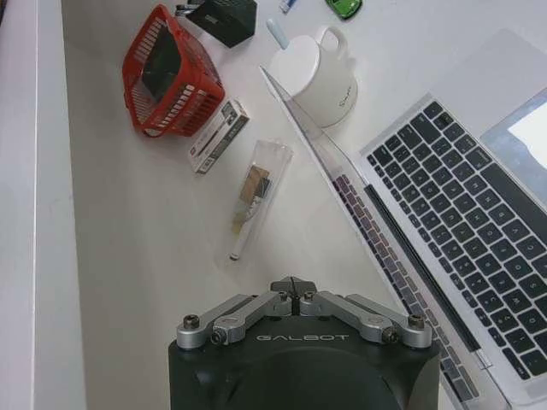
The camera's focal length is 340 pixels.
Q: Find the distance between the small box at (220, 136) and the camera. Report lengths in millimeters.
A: 615
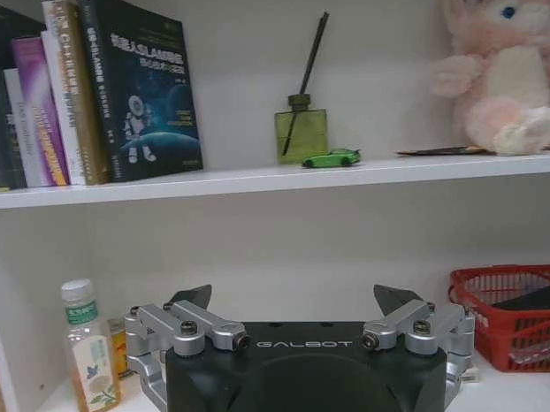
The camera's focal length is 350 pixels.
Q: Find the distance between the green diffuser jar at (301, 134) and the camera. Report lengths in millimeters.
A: 608
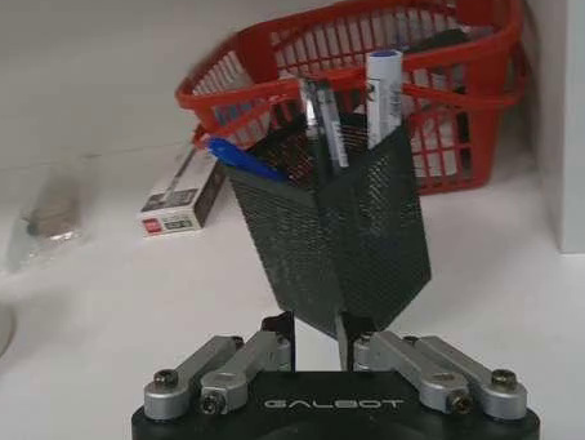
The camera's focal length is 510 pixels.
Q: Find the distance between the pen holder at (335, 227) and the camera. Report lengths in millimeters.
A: 238
